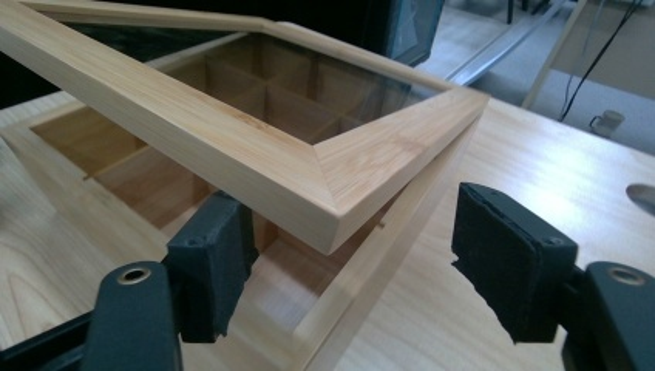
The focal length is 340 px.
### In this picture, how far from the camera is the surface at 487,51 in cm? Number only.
227.5

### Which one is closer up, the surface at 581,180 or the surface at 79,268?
surface at 79,268

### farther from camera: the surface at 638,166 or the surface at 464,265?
surface at 638,166

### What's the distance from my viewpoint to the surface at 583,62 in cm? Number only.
130.1

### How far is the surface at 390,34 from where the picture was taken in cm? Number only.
146.2

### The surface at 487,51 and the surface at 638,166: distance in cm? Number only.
226.6

